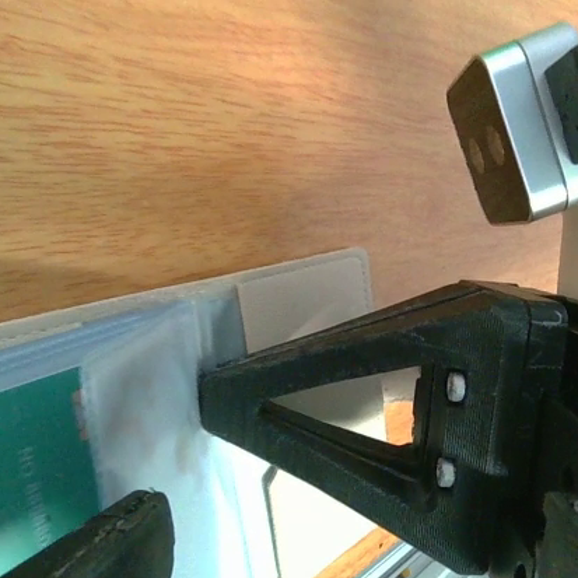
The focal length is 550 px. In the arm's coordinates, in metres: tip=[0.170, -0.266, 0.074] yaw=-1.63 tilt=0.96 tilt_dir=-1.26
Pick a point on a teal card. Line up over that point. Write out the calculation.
Teal card: at (14, 459)
Going straight down, the gripper lands at: (146, 442)
Gap right in the image: about -0.030 m
Gap up in the image: about 0.004 m
Image right, in the arm's axes = (cos(yaw), sin(yaw)) = (cos(-1.63), sin(-1.63)) = (-0.059, -0.998)
Image up, in the arm's axes = (-sin(yaw), cos(yaw)) = (0.998, -0.059)
Move = gap right * image right + gap up * image up = -0.030 * (-0.059, -0.998) + 0.004 * (0.998, -0.059) = (0.006, 0.030) m
Goal = tip + move = (0.170, -0.266) + (0.006, 0.030) = (0.176, -0.236) m
Length of the move = sqrt(0.006^2 + 0.030^2) = 0.031 m
Lined up to begin with (within 0.02 m)? 0.031 >= 0.02, so no
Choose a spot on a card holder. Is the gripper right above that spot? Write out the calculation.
Card holder: at (160, 361)
Going straight down, the gripper lands at: (146, 442)
Gap right in the image: about 0.005 m
Gap up in the image: about 0.019 m
Image right, in the arm's axes = (cos(yaw), sin(yaw)) = (cos(-1.63), sin(-1.63)) = (-0.059, -0.998)
Image up, in the arm's axes = (-sin(yaw), cos(yaw)) = (0.998, -0.059)
Move = gap right * image right + gap up * image up = 0.005 * (-0.059, -0.998) + 0.019 * (0.998, -0.059) = (0.019, -0.006) m
Goal = tip + move = (0.170, -0.266) + (0.019, -0.006) = (0.189, -0.272) m
Length of the move = sqrt(0.019^2 + (-0.006)^2) = 0.01992 m
Lined up (within 0.02 m)? 0.01992 < 0.02, so yes
